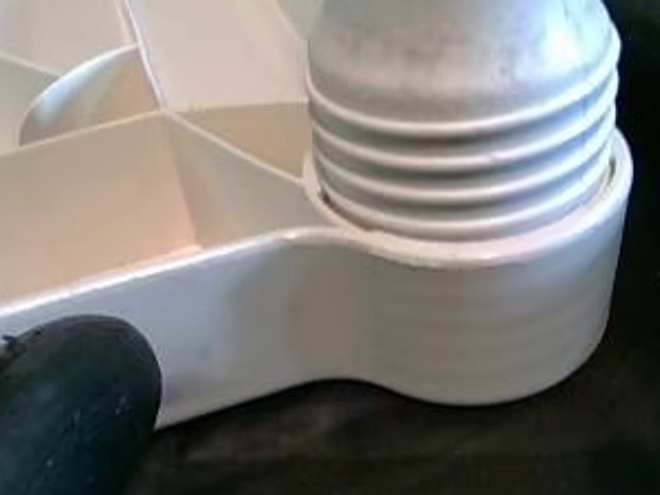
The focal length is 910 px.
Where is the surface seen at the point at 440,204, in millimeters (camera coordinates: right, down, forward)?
(17, -6, 135)

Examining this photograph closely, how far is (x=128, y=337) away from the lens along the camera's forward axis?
95 mm

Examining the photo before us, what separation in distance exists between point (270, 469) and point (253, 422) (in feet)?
0.037

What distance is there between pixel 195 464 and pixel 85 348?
0.237ft

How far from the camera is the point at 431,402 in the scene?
157mm

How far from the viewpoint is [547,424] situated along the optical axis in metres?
0.150

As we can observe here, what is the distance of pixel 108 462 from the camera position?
3.18 inches

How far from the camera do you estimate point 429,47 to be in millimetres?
127

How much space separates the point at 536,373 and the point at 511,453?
0.57 inches

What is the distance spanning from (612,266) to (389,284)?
3.9cm

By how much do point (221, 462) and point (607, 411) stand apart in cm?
6.6

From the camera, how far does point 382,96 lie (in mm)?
132

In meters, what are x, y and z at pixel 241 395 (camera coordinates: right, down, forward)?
(-0.015, 0.026, 0.159)

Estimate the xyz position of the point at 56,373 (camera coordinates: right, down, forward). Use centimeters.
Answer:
(-2.4, 1.1, 7.8)

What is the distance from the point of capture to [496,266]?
0.447ft

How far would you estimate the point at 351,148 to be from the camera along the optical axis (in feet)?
0.455

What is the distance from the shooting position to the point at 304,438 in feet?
0.505
